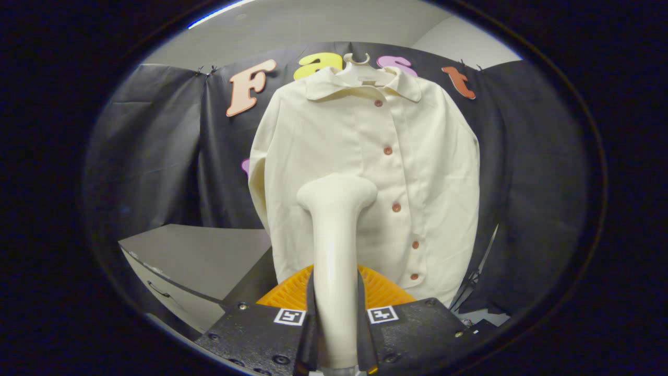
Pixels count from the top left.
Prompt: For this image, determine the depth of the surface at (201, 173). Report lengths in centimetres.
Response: 57 centimetres

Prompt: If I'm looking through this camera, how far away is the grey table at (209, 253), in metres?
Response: 0.24 metres

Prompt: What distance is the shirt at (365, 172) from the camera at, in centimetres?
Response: 24 centimetres

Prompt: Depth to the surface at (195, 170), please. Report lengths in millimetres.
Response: 542 millimetres

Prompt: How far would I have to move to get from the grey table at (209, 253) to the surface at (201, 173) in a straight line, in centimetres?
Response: 54 centimetres

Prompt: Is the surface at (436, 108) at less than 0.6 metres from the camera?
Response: Yes

